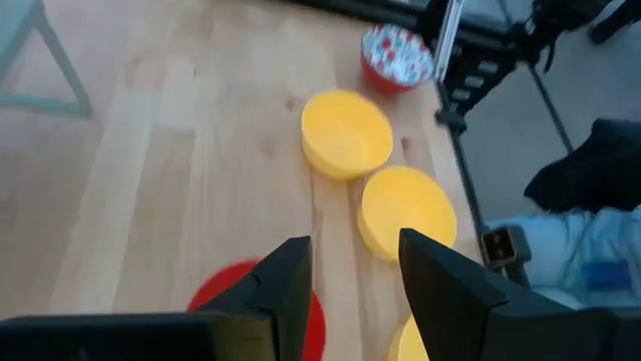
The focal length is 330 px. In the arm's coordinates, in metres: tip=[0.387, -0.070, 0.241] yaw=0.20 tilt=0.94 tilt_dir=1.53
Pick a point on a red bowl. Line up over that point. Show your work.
Red bowl: pixel (315, 331)
Where the gripper would land: (255, 330)
Error right in the image ≈ 0.048 m
Error up in the image ≈ -0.003 m
Image right, in the arm's axes = (cos(yaw), sin(yaw)) = (cos(0.20), sin(0.20)) = (0.980, 0.199)
Image up, in the arm's axes = (-sin(yaw), cos(yaw)) = (-0.199, 0.980)
Move = error right × image right + error up × image up = 0.048 × (0.980, 0.199) + (-0.003) × (-0.199, 0.980) = (0.048, 0.007) m
Target = tip + move = (0.387, -0.070) + (0.048, 0.007) = (0.435, -0.063) m
Distance to move = √(0.048² + 0.007²) = 0.049 m
Lined up before moving (within 0.02 m)? 0.049 ≥ 0.02, so no
